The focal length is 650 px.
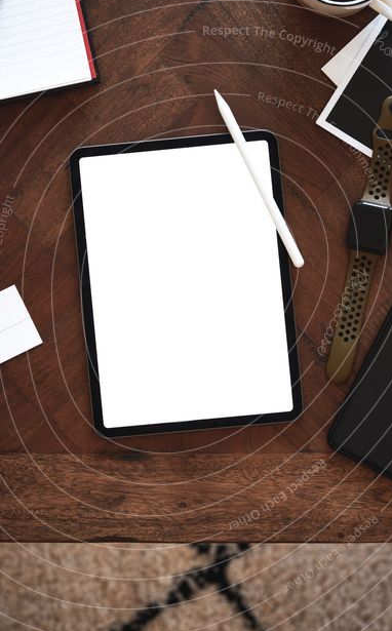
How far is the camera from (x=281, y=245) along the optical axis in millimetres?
623

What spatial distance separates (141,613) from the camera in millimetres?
698

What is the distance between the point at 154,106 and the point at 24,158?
14 centimetres

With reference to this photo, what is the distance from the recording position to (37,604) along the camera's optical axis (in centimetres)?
69

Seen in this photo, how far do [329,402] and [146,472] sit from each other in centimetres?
19

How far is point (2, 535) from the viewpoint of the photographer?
650mm

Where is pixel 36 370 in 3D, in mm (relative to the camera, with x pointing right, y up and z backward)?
(-158, -55, -644)

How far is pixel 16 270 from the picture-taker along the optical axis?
65 cm

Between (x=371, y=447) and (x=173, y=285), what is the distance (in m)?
0.25

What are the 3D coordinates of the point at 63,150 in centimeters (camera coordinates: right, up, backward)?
(-13, 16, -64)

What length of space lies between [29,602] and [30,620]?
0.06 feet

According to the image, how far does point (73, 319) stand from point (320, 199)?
27 cm

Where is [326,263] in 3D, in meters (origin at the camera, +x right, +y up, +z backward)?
(0.13, 0.05, -0.63)

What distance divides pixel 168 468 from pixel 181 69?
394 mm

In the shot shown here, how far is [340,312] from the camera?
0.63 metres

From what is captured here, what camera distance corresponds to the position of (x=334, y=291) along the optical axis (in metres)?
0.63

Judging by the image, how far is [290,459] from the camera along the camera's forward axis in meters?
0.63

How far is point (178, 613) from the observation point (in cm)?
70
